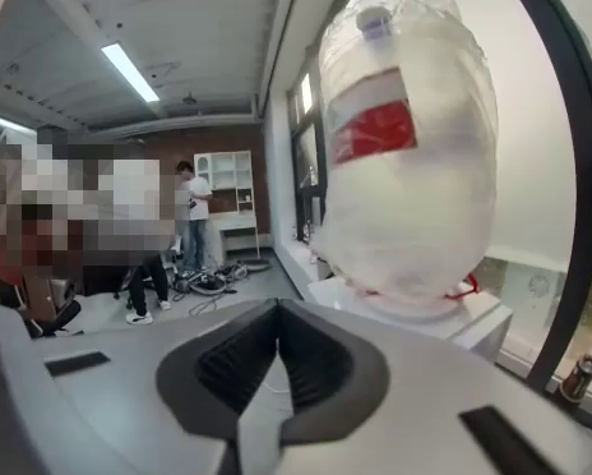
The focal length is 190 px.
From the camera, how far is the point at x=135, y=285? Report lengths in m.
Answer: Roughly 1.414 m.
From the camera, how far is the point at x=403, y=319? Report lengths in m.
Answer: Roughly 0.263 m.
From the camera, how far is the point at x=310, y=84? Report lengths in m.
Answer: Roughly 1.586 m.
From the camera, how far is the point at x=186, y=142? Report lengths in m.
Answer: Roughly 2.892 m.
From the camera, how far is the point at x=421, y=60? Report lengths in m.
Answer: Roughly 0.140 m.
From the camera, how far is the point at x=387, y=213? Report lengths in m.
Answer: Roughly 0.218 m.
